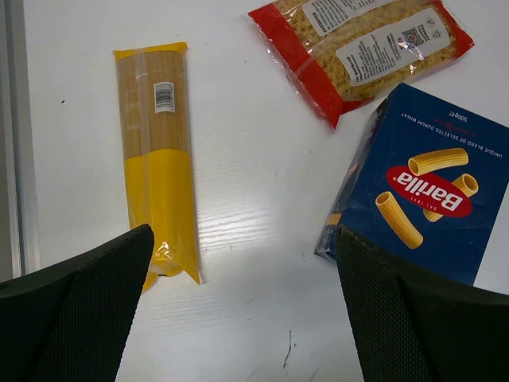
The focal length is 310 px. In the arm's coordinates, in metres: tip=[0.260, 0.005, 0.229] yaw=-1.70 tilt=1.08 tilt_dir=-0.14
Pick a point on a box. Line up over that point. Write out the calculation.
Box: at (423, 190)
Where the gripper would land: (246, 246)
Error right in the image ≈ 0.174 m
Error up in the image ≈ 0.053 m
Image right, in the arm's axes = (cos(yaw), sin(yaw)) = (cos(-1.70), sin(-1.70)) = (-0.129, -0.992)
Image up, in the arm's axes = (-sin(yaw), cos(yaw)) = (0.992, -0.129)
Move = error right × image right + error up × image up = 0.174 × (-0.129, -0.992) + 0.053 × (0.992, -0.129) = (0.030, -0.179) m
Goal = tip + move = (0.260, 0.005) + (0.030, -0.179) = (0.290, -0.174) m
Length of the move = √(0.030² + (-0.179)²) = 0.181 m
Already lined up (within 0.02 m)? 0.181 ≥ 0.02, so no
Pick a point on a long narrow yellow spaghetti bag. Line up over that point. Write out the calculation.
Long narrow yellow spaghetti bag: at (151, 73)
Where the gripper would land: (246, 246)
Error right in the image ≈ -0.116 m
Error up in the image ≈ 0.199 m
Image right, in the arm's axes = (cos(yaw), sin(yaw)) = (cos(-1.70), sin(-1.70)) = (-0.129, -0.992)
Image up, in the arm's axes = (-sin(yaw), cos(yaw)) = (0.992, -0.129)
Move = error right × image right + error up × image up = -0.116 × (-0.129, -0.992) + 0.199 × (0.992, -0.129) = (0.212, 0.089) m
Goal = tip + move = (0.260, 0.005) + (0.212, 0.089) = (0.472, 0.094) m
Length of the move = √(0.212² + 0.089²) = 0.230 m
Already lined up (within 0.02 m)? 0.230 ≥ 0.02, so no
